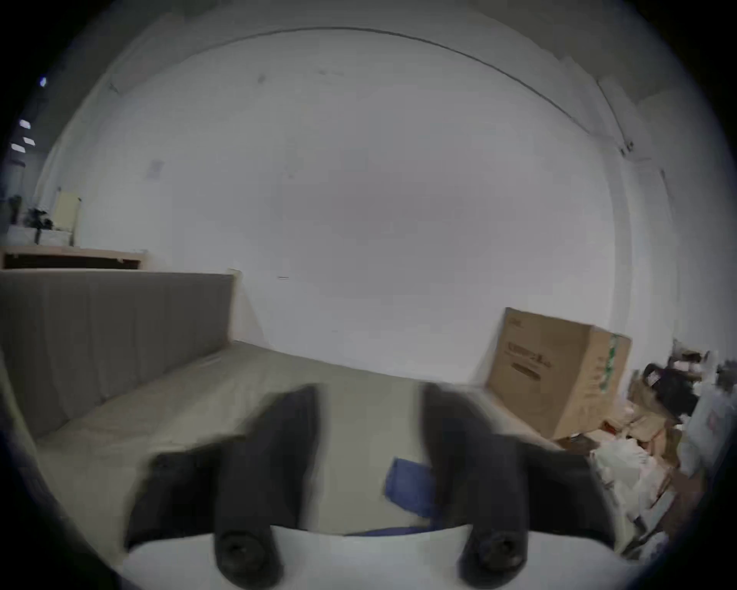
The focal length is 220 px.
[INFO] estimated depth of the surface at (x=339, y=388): 85.3 centimetres
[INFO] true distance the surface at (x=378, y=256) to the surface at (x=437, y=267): 31.5 centimetres
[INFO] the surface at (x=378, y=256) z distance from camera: 108.5 centimetres
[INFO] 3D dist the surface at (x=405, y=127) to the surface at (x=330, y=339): 130.2 centimetres
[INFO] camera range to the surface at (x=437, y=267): 109.8 centimetres
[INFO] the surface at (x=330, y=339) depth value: 109.9 centimetres
